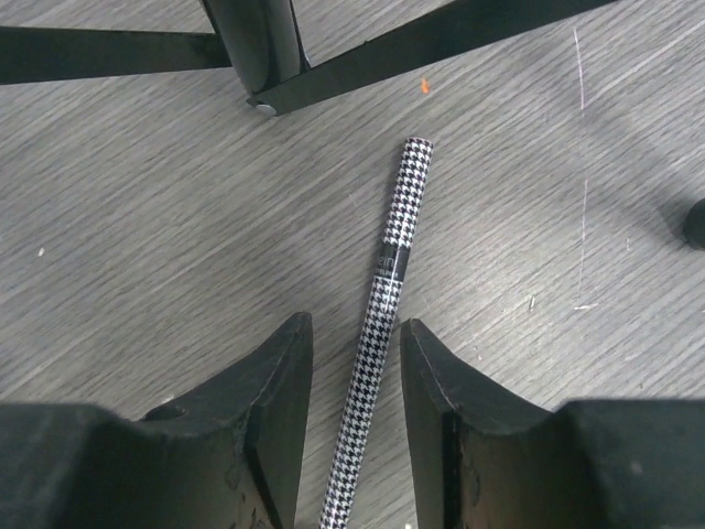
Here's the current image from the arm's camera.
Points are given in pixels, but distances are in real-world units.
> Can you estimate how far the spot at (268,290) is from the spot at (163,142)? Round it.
0.06 m
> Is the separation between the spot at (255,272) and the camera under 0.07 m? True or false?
false
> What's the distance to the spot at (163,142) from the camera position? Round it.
0.16 m
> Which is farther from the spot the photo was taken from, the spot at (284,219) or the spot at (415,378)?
the spot at (284,219)
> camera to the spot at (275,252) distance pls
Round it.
0.16 m
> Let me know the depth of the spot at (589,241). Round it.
0.16 m
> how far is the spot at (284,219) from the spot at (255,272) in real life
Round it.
0.02 m
